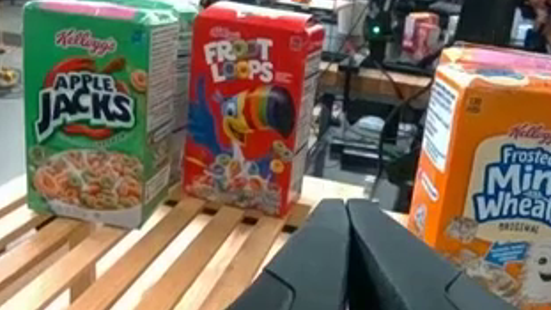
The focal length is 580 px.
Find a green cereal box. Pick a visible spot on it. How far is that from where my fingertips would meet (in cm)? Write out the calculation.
Where the fingertips would meet: at (351, 227), depth ≈ 11.0 cm
Green cereal box: at (100, 45), depth ≈ 30.5 cm
Forward = object depth - fingertip depth = 30.5 - 11.0 = 19.5 cm
Right of the fingertips ≈ -11.5 cm
Down from the fingertips ≈ -6.3 cm
Distance = sqrt(forward^2 + right^2 + down^2) = sqrt(19.5^2 + (-11.5)^2 + (-6.3)^2) = 23.5 cm
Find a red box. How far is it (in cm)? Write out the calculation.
Position in the image: (256, 43)
Edges: (235, 204), (262, 7)
Span in the image = sqrt((262 - 235)^2 + (204 - 7)^2) = 199 px
Physical span ≈ 12.7 cm
Depth = focal length * physical span / span in the image = 580 * 12.7 / 199 = 37.0 cm
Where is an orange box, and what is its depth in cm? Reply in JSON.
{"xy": [525, 130], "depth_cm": 23.8}
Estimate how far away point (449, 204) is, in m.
0.25
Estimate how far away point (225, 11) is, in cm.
35.1
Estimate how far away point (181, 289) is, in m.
0.29
